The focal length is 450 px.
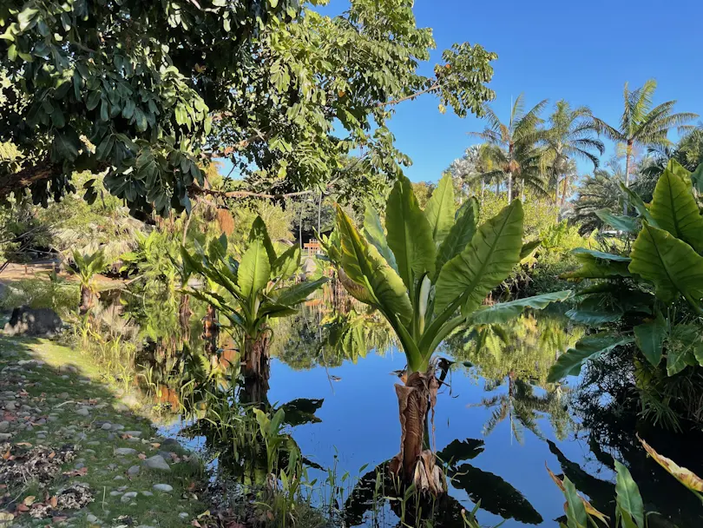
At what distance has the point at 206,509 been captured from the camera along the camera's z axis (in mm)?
2074

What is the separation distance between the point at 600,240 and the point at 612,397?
5.10 feet

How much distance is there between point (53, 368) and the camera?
13.5 feet

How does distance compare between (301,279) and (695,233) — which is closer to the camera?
(695,233)

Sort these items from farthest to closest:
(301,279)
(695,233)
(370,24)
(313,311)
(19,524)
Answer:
(301,279) → (313,311) → (370,24) → (695,233) → (19,524)

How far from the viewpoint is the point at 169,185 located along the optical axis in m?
2.22

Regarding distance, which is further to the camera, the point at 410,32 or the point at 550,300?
the point at 410,32

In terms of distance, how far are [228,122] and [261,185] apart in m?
1.28

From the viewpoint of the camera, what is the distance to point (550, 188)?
3288cm

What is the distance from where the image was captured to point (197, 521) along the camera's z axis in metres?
1.91

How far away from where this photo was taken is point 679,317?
3162mm

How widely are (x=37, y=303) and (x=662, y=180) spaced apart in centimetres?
752

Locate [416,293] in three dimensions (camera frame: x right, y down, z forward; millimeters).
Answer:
(369, 166, 2559)

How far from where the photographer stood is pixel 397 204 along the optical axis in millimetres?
2277

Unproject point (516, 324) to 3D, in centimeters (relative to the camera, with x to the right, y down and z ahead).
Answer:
(294, 107, 797)

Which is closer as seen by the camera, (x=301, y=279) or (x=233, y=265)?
(x=233, y=265)

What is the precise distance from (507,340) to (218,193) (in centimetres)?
396

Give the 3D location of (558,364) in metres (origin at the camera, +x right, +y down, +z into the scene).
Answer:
(1.45, 0.70, 3.13)

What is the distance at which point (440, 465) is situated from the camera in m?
2.59

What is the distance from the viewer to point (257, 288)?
13.4 feet

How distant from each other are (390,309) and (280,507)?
3.55ft

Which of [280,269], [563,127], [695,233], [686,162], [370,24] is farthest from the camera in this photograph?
[563,127]

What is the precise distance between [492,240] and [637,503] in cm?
118
